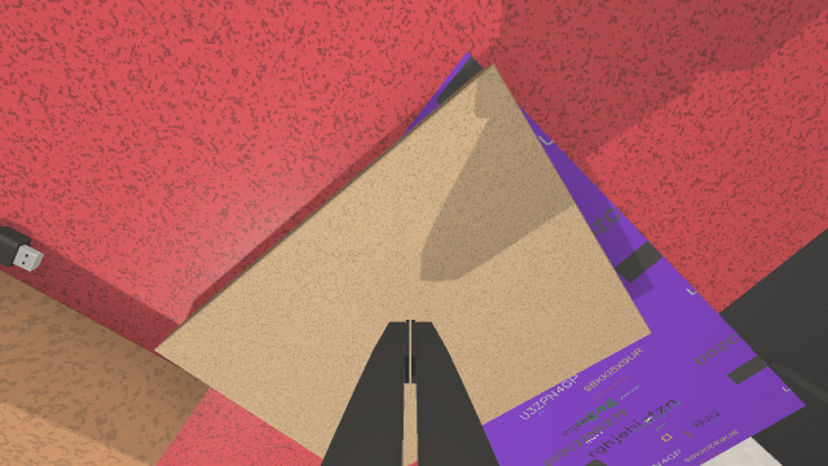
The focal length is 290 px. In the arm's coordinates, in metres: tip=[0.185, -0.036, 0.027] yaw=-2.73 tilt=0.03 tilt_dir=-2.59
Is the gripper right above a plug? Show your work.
Plug: pixel (17, 250)
Where the gripper would land: (408, 297)
Gap right in the image: about -0.226 m
Gap up in the image: about 0.023 m
Image right, in the arm's axes = (cos(yaw), sin(yaw)) = (cos(-2.73), sin(-2.73)) = (-0.916, -0.400)
Image up, in the arm's axes = (-sin(yaw), cos(yaw)) = (0.400, -0.916)
Move = gap right * image right + gap up * image up = -0.226 * (-0.916, -0.400) + 0.023 * (0.400, -0.916) = (0.216, 0.069) m
Goal = tip + move = (0.185, -0.036) + (0.216, 0.069) = (0.401, 0.033) m
Length of the move = sqrt(0.216^2 + 0.069^2) = 0.227 m
Lined up (within 0.02 m)? 0.227 >= 0.02, so no
